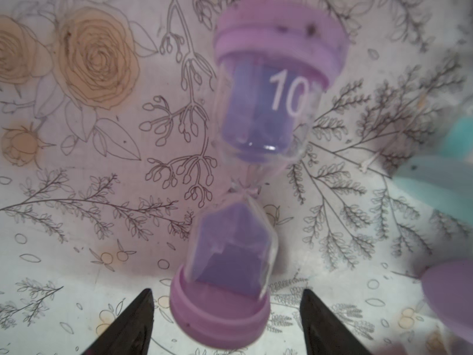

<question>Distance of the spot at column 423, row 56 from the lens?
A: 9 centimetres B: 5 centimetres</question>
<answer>A</answer>
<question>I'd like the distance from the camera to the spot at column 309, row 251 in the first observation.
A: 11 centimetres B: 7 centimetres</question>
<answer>A</answer>
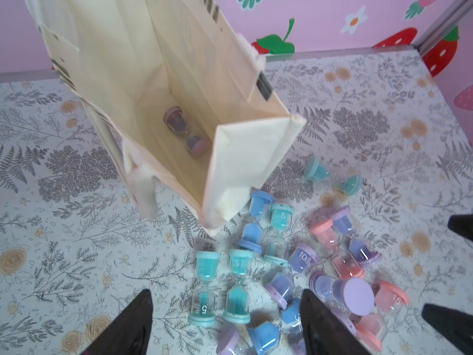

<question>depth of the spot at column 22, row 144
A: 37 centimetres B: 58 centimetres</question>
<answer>A</answer>
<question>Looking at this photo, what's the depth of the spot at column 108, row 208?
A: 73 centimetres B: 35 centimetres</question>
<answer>B</answer>
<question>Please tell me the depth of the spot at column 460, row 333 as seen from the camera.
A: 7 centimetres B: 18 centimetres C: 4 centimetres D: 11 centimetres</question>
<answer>B</answer>
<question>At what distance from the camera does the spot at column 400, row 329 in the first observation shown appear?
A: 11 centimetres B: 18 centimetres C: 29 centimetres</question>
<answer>A</answer>
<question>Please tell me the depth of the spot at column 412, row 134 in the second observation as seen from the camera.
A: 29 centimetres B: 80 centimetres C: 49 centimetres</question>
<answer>C</answer>
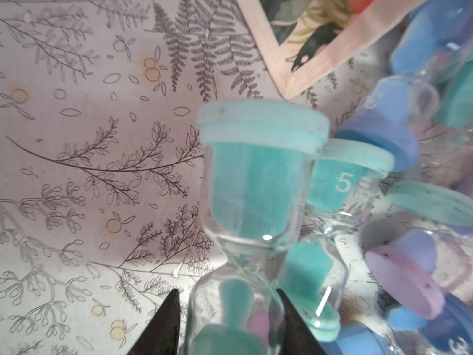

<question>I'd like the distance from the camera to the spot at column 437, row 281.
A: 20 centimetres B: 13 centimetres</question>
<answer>B</answer>
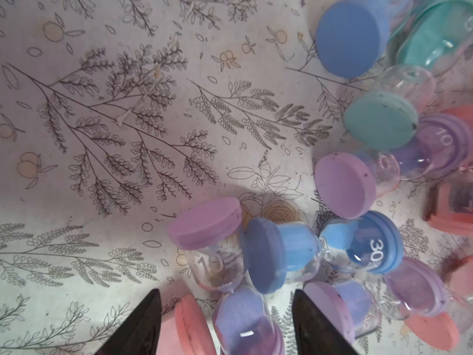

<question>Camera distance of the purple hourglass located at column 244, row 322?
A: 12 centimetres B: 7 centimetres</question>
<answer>A</answer>
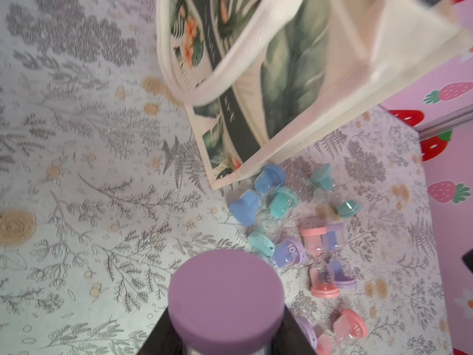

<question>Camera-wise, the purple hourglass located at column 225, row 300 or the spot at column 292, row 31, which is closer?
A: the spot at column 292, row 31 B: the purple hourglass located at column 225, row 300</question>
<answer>B</answer>
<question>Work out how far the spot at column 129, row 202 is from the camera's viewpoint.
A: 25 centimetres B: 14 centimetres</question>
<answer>A</answer>
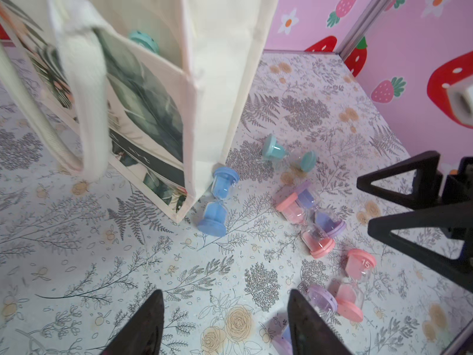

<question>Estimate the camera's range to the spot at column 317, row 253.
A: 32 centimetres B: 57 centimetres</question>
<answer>A</answer>
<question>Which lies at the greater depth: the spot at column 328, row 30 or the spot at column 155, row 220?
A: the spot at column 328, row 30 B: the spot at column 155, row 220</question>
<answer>A</answer>
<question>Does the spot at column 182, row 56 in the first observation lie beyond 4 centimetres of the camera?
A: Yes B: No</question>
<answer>A</answer>
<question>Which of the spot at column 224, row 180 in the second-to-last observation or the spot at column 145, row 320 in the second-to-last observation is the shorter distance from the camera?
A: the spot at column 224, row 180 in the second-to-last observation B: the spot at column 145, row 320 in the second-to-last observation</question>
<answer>B</answer>
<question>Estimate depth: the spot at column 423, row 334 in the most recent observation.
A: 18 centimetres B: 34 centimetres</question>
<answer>B</answer>
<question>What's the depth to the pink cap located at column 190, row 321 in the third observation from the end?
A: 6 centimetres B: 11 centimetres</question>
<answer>B</answer>
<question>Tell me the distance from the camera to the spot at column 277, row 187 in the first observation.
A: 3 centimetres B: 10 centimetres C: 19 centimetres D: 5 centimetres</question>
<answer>B</answer>
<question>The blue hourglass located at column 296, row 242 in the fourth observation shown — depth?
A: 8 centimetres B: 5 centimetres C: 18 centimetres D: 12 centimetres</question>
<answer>D</answer>
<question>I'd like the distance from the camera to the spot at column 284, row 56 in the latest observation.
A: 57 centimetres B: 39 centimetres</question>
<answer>A</answer>
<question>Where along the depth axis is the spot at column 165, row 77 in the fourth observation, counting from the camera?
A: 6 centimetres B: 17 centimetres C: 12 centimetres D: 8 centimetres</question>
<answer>C</answer>
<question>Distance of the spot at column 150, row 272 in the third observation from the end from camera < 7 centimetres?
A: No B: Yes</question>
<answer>A</answer>
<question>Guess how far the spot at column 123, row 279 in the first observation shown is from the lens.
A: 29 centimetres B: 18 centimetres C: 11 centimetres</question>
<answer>C</answer>
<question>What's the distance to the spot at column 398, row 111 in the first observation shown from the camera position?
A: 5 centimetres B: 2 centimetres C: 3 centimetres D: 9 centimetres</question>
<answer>D</answer>
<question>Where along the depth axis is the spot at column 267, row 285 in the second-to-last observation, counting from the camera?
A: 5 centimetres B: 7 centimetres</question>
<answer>B</answer>
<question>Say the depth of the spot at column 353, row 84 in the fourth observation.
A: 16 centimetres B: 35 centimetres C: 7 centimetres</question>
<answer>A</answer>
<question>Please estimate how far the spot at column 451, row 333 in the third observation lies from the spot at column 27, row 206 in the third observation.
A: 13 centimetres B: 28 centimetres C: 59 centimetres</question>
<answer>B</answer>
